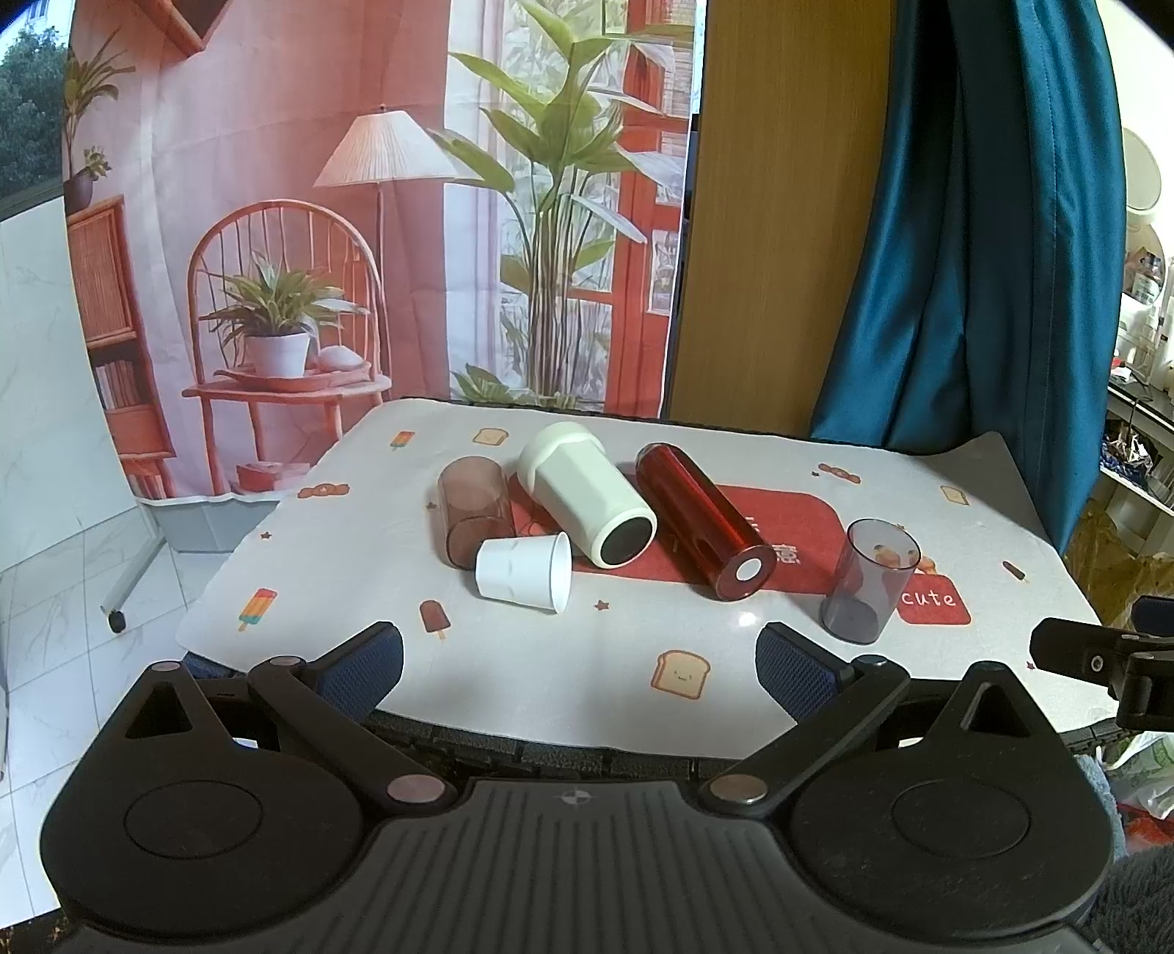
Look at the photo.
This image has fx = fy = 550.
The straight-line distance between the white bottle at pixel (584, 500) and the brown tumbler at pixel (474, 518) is 10 centimeters.
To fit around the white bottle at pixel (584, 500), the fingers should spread 7 centimeters.
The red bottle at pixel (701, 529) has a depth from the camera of 49 centimeters.
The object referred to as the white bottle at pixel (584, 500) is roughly 15 centimeters long.
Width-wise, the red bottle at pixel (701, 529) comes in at 6 centimeters.
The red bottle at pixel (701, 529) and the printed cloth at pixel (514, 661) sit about 20 centimeters from each other.
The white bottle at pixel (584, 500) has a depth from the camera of 48 centimeters.
